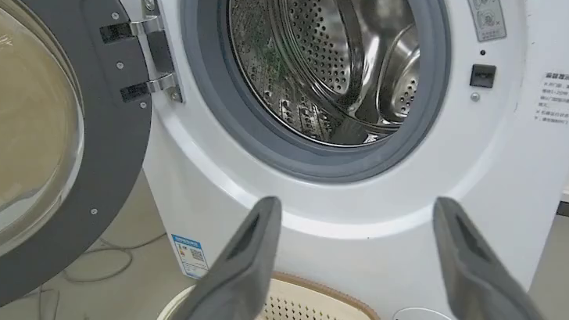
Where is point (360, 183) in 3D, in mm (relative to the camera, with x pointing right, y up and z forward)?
(101, -31, 495)

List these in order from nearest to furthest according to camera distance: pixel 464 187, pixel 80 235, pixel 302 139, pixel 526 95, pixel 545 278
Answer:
pixel 526 95 → pixel 464 187 → pixel 80 235 → pixel 302 139 → pixel 545 278

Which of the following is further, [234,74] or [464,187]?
[234,74]

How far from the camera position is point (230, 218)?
0.632 metres

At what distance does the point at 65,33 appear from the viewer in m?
0.462

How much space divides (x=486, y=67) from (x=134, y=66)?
420 millimetres

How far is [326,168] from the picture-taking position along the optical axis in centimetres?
51.2

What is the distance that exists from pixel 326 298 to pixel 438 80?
1.192 ft

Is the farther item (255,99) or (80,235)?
(255,99)

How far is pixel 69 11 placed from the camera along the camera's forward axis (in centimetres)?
46.0

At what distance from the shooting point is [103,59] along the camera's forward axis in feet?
1.629

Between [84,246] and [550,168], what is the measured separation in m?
0.573

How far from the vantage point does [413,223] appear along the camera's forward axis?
46.3 cm

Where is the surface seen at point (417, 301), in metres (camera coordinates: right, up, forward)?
(0.192, -0.206, 0.518)

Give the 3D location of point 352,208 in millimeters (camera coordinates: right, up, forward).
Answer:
(95, -67, 517)

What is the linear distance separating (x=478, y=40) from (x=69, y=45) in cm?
43.6

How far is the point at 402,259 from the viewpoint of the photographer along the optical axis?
49.4cm

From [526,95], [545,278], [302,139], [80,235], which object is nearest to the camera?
[526,95]

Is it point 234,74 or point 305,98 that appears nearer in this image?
point 234,74

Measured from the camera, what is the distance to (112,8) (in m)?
0.489

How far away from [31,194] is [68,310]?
1.573 ft

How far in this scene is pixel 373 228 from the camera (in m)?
0.507

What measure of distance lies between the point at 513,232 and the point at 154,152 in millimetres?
538
